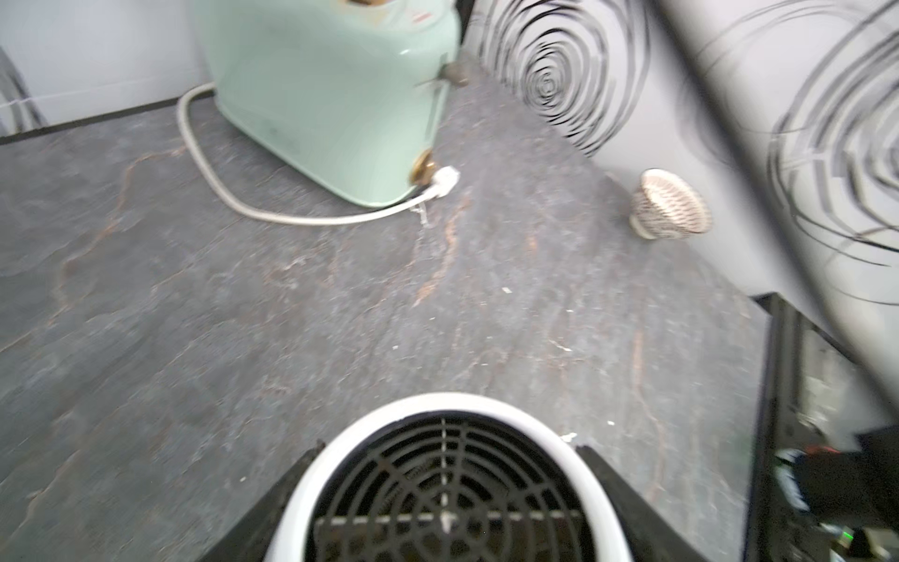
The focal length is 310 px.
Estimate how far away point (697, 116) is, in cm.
48.1
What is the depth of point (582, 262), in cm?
42.2
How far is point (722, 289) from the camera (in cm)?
49.1
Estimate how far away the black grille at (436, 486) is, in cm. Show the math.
Physical size ≈ 5.3 cm
Opposite edges: (326, 486), (570, 486)
Apparent size = 570 - 326 = 244 px
Depth = focal length * physical size / apparent size = 310 * 5.3 / 244 = 6.7 cm
